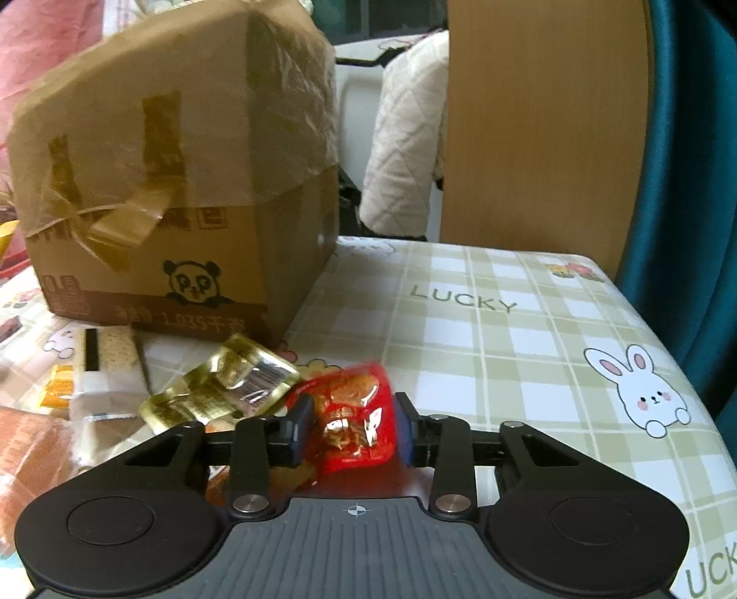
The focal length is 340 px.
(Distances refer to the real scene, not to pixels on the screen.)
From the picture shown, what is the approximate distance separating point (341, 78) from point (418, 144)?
36.05 inches

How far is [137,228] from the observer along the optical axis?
15.4cm

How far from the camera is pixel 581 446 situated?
16.5cm

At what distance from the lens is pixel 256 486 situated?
0.06 meters

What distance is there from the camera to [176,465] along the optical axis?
64mm

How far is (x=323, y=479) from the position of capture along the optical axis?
0.12 m

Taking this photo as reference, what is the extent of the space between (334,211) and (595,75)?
0.44 m

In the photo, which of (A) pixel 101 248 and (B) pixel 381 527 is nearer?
(B) pixel 381 527

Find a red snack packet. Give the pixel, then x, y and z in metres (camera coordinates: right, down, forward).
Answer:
[355,419], at (-0.001, 0.038, 0.128)

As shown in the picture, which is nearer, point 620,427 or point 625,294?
point 620,427

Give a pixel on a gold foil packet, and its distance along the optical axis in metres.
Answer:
(231, 387), 0.199 metres

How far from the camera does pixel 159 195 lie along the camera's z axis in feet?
0.56

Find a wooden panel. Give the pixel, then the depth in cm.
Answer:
[543,125], 41.4 cm

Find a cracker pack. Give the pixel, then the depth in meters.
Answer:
(113, 355), 0.204 meters

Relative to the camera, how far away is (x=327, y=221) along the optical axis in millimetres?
365

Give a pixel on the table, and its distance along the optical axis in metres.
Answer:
[506, 360], 0.237 metres

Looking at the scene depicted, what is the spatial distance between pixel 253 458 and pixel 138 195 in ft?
0.60

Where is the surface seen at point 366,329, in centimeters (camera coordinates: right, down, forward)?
(0.6, 0.7, 27.2)

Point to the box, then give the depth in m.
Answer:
[175,184], 0.179 m

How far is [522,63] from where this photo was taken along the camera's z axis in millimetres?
381

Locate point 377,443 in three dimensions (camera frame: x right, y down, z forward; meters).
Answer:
(0.007, 0.045, 0.122)

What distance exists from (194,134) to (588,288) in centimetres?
41.1

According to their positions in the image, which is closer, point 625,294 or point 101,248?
point 101,248
